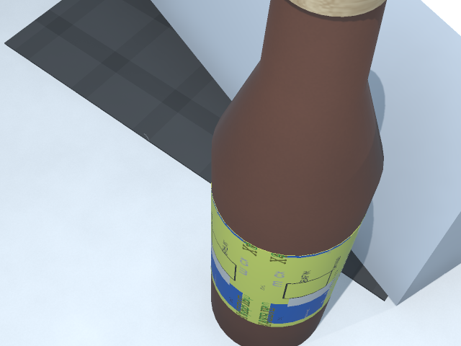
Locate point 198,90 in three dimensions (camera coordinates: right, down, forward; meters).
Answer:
(-0.021, -0.053, 0.411)

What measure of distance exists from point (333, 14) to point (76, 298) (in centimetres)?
23.7

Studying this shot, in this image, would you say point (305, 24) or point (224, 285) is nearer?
point (305, 24)

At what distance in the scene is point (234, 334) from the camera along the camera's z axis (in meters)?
0.316

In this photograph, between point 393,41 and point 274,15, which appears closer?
point 274,15

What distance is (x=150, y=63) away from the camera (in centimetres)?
42.2

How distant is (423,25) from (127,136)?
217 mm

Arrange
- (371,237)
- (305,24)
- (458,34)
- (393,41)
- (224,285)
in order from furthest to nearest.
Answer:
(371,237)
(224,285)
(393,41)
(458,34)
(305,24)

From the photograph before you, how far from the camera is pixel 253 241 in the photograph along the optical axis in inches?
8.82

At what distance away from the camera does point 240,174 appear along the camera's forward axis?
0.668 feet

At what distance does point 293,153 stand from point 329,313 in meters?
0.169

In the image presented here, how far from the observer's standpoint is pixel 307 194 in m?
0.197

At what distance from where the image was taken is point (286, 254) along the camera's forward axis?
0.736 feet

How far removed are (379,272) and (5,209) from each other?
210mm

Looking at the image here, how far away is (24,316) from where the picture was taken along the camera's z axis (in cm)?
32.9

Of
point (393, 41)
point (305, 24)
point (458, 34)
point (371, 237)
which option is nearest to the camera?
point (305, 24)

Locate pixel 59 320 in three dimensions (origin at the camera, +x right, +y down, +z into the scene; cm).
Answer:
(-8.8, 7.6, 32.8)

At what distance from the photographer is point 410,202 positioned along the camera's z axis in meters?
0.278

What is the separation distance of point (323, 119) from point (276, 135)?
15 mm

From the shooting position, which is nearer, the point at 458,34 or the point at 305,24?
the point at 305,24

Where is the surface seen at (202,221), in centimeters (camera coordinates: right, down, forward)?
(-1.6, 2.8, 36.1)

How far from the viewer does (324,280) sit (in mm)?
254

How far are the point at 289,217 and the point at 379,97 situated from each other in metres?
0.086
